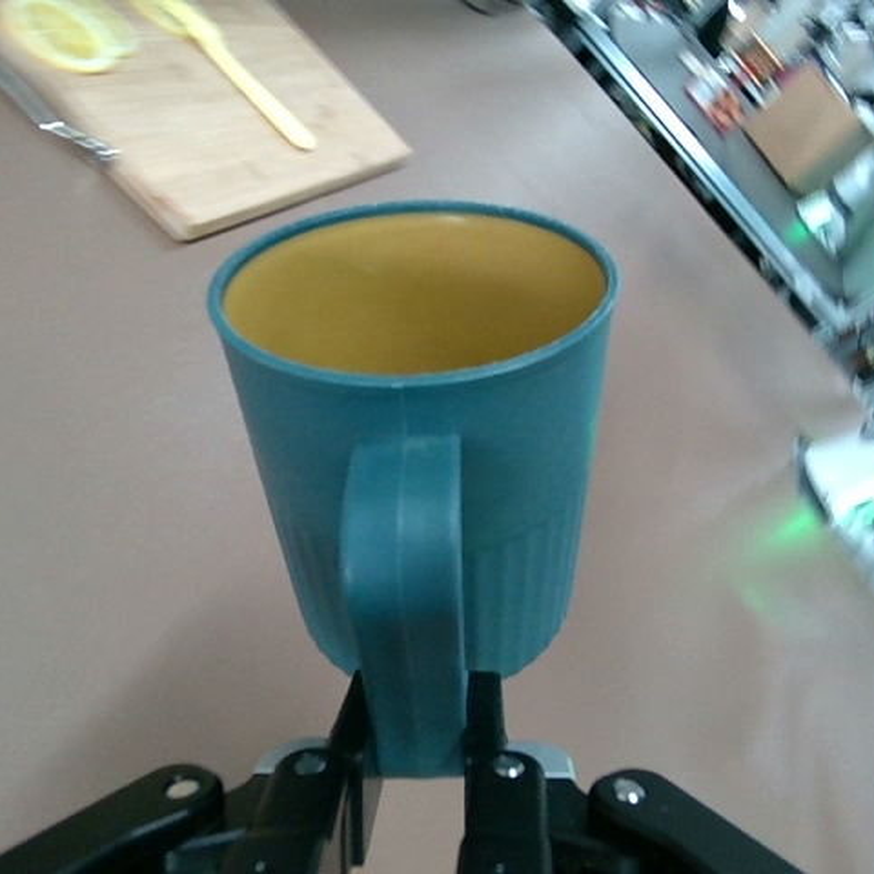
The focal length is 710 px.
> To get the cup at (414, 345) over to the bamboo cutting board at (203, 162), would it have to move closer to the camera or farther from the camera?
Farther.
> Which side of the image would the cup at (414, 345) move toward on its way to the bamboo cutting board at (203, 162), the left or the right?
Left.
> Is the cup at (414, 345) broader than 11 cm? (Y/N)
N.
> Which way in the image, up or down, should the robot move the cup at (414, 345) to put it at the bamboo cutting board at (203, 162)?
Up.
